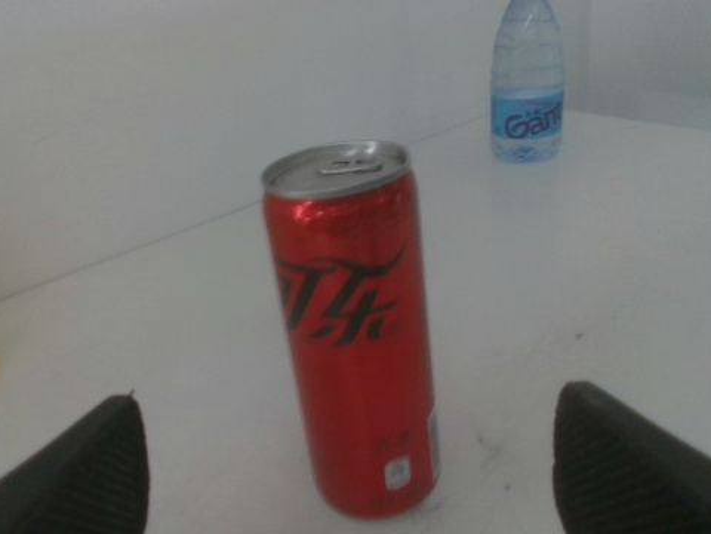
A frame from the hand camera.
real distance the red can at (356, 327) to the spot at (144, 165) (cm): 38
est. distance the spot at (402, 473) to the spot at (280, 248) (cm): 11
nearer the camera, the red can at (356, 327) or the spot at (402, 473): red can at (356, 327)
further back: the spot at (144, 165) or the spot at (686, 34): spot at (686, 34)
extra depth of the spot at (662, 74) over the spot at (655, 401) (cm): 47
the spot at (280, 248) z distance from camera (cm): 23
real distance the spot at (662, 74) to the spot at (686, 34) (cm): 5
